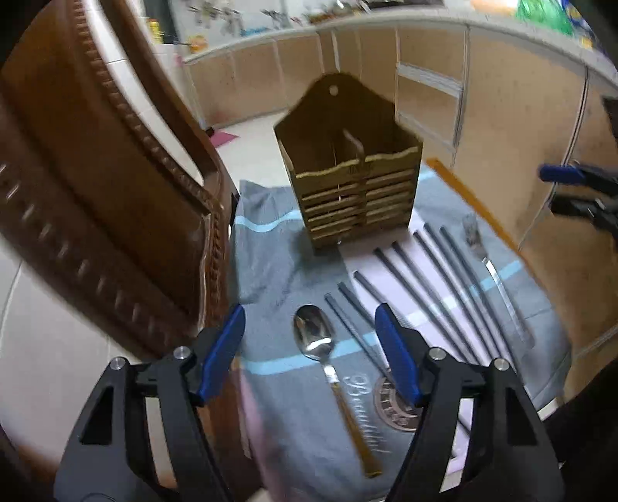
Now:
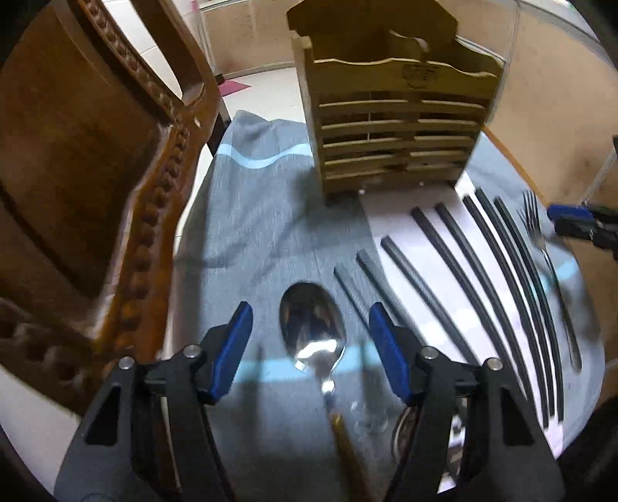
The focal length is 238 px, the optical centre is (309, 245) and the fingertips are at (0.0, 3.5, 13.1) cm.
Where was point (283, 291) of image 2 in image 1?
[294, 313]
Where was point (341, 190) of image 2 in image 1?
[324, 244]
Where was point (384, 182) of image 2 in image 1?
[352, 235]
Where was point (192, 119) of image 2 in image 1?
[219, 204]
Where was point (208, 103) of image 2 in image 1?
[224, 187]
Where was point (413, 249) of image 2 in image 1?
[376, 277]
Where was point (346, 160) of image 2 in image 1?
[324, 226]
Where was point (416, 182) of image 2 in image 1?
[377, 229]
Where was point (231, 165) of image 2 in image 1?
[246, 231]
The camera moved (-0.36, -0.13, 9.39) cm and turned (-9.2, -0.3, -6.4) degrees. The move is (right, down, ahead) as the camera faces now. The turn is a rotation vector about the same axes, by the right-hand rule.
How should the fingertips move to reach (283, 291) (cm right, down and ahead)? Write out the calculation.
Same point in image 1: (294, 313)
Lens distortion: too large to triangulate
Depth by eye ≈ 15.8 cm
Right of the camera = (x - centre x) × depth / focal length = (283 - 309) × 15.8 / 238 = -1.7 cm
Down from the camera = (y - centre y) × depth / focal length = (291 - 245) × 15.8 / 238 = 3.1 cm
Offset = (right, down, depth) - fingertips = (-1.7, 3.1, 15.8) - (0.0, 3.5, 13.1) = (-1.7, -0.4, 2.7) cm
Between the fingers? no
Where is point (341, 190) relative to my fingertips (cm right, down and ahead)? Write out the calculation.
Same point in image 1: (324, 244)
Lens distortion: too large to triangulate
Depth by eye ≈ 17.4 cm
Right of the camera = (x - centre x) × depth / focal length = (341 - 309) × 17.4 / 238 = 2.3 cm
Down from the camera = (y - centre y) × depth / focal length = (190 - 245) × 17.4 / 238 = -4.0 cm
Offset = (right, down, depth) - fingertips = (2.3, -4.0, 17.4) - (0.0, 3.5, 13.1) = (2.3, -7.5, 4.3) cm
Between the fingers? no
